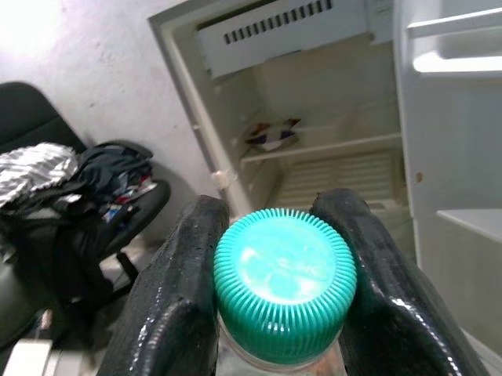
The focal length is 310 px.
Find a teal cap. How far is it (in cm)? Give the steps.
Position in the image: (284, 286)
Edge pixels: (215, 287), (356, 287)
Size in the image = 356 - 215 = 141 px
Physical size ~ 3.0 cm
Depth = focal length * physical size / size in the image = 310 * 3.0 / 141 = 6.6 cm
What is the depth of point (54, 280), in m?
0.888
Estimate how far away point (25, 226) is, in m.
0.843
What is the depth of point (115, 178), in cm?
114.7
